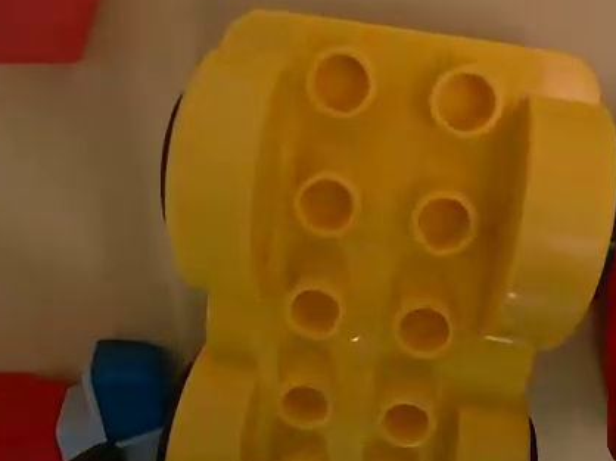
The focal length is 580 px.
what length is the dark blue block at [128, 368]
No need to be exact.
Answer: 2 cm
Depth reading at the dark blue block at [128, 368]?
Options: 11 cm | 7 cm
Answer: 11 cm
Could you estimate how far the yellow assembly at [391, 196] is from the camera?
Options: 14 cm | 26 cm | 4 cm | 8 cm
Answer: 8 cm
